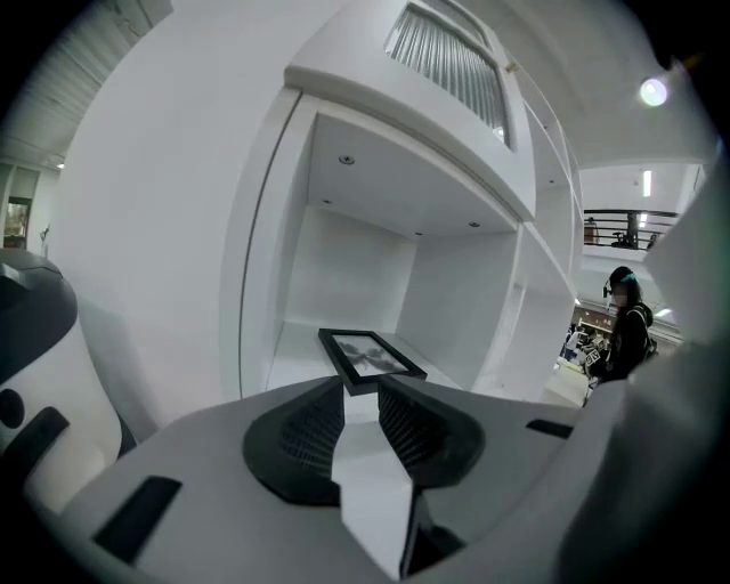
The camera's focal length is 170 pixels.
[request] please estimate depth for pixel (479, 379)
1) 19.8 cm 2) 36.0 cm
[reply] 1) 19.8 cm
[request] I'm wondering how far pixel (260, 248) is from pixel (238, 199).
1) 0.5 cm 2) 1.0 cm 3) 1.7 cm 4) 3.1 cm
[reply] 4) 3.1 cm
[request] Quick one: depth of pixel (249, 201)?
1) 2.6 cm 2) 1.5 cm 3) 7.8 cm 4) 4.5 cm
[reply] 3) 7.8 cm
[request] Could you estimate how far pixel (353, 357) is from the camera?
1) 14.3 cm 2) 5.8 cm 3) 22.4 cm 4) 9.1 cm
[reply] 3) 22.4 cm
